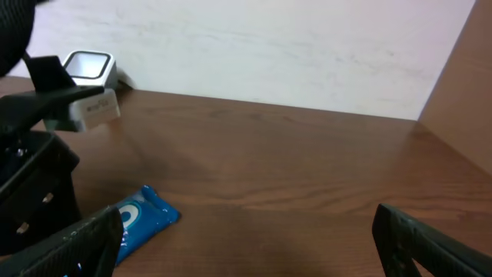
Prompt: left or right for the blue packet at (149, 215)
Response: Pretty sure it's left.

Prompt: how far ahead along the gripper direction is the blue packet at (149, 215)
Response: About 0.135 meters, forward only.

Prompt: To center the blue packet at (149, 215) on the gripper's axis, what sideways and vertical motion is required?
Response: Move the gripper 0.102 meters to the left and 0.114 meters down.

